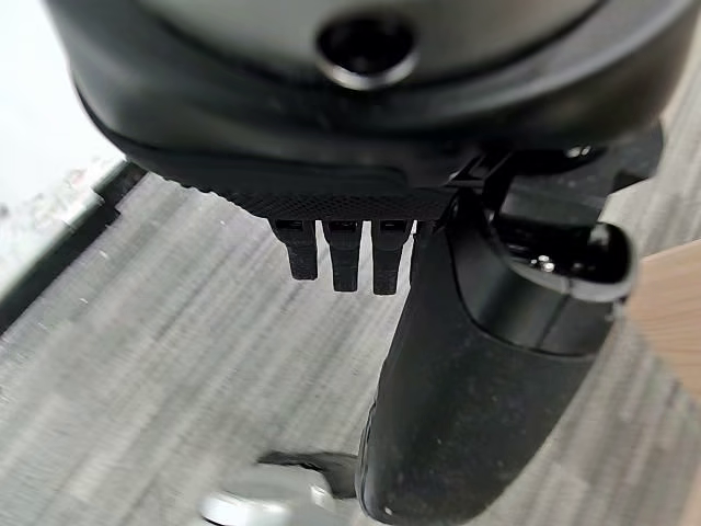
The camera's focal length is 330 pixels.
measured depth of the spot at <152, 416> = 50.7cm
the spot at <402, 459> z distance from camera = 8.1cm
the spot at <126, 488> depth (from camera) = 48.5cm
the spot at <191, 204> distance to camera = 57.1cm
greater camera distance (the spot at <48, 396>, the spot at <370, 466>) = the spot at <48, 396>
